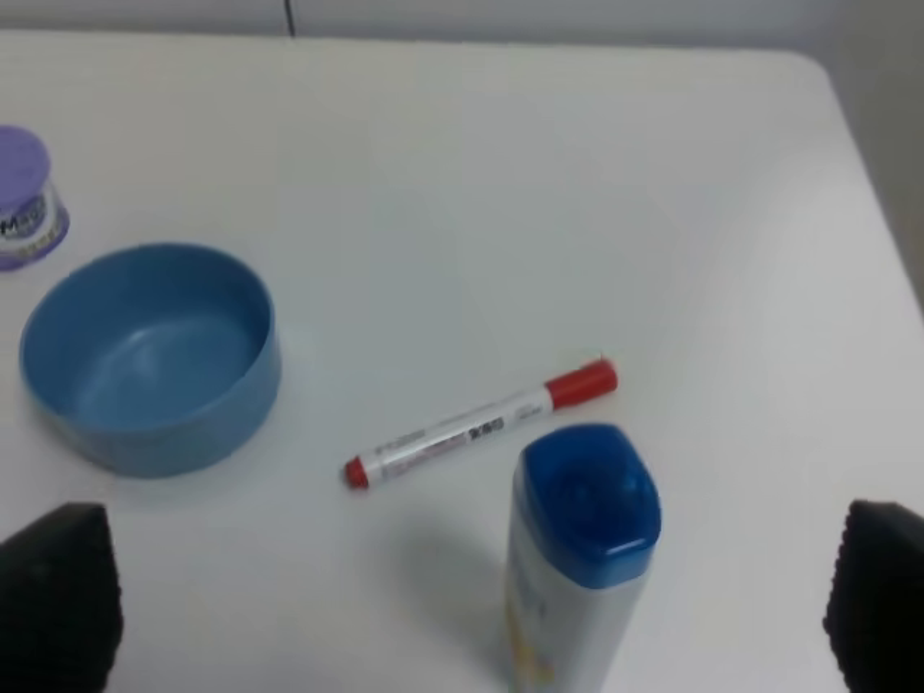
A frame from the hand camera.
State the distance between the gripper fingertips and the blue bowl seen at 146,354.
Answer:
0.362 m
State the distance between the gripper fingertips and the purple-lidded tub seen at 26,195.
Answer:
0.424 m
